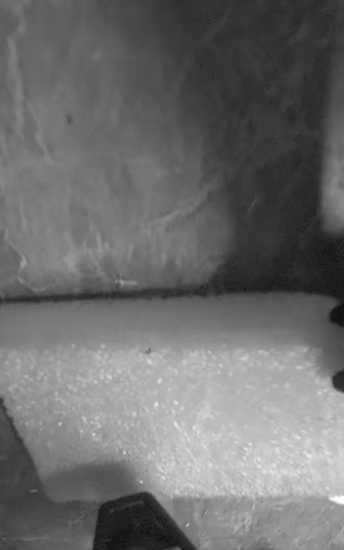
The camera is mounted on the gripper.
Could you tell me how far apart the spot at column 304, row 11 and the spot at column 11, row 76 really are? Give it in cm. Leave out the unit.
5.1
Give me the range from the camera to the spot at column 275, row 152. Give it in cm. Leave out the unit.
9.3
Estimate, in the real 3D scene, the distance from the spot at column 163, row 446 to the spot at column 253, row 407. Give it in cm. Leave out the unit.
2.8
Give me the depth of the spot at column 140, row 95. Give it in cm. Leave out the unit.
8.8
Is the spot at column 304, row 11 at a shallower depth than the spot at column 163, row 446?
yes
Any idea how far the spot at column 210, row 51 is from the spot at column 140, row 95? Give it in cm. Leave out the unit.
1.4
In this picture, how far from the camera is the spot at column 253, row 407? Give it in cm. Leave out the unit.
10.5
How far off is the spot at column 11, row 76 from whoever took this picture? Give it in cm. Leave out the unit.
8.5
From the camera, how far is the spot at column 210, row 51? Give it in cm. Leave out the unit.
8.5
